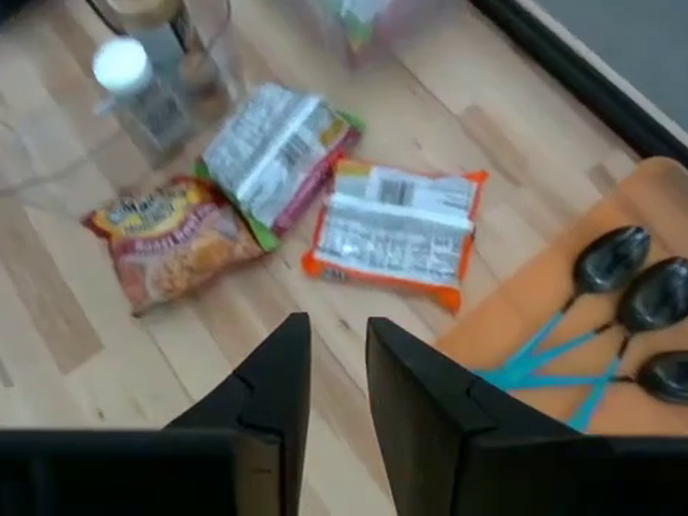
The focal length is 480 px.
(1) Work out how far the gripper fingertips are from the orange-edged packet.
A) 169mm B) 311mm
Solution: B) 311mm
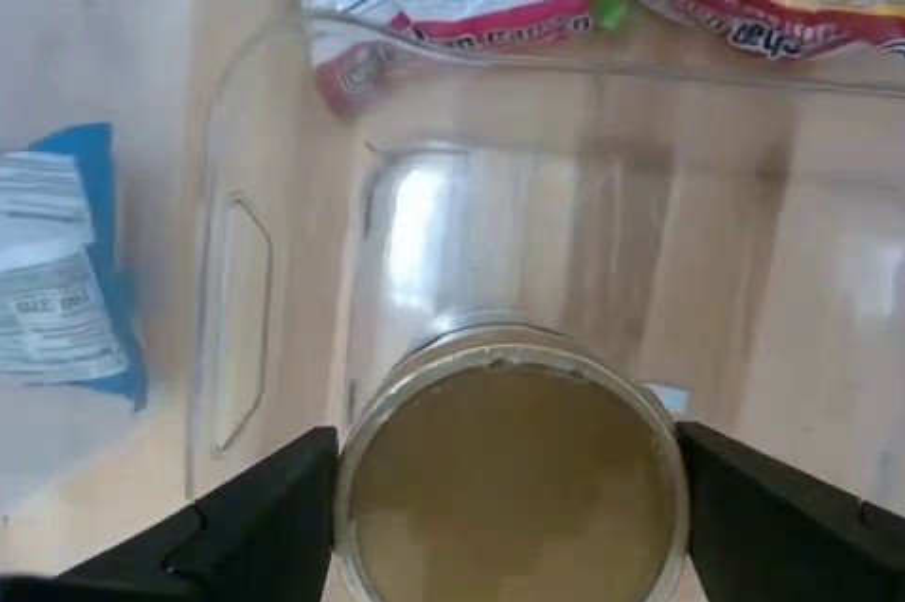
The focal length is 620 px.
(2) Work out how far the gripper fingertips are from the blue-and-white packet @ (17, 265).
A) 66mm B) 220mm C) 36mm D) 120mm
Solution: B) 220mm
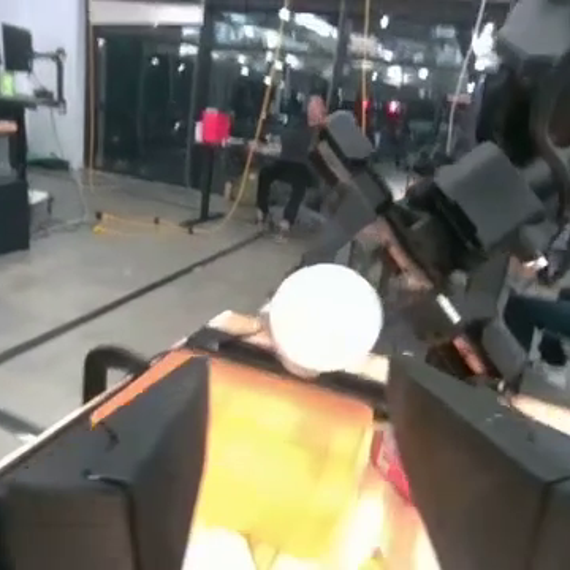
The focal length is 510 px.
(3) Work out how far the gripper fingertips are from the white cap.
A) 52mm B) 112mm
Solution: B) 112mm
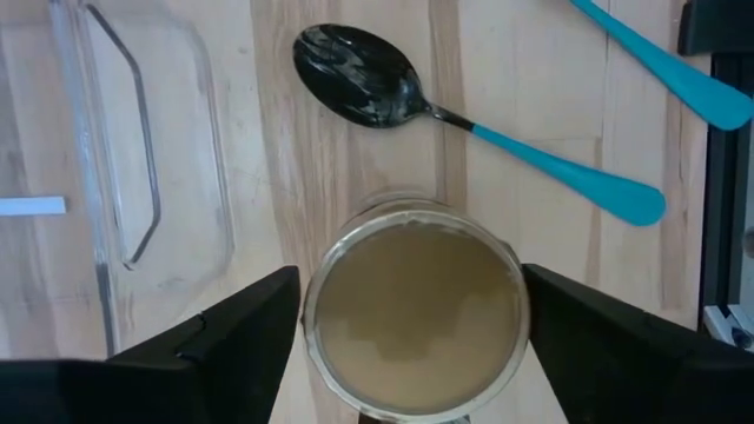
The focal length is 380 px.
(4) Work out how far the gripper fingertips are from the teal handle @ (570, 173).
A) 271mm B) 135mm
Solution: B) 135mm
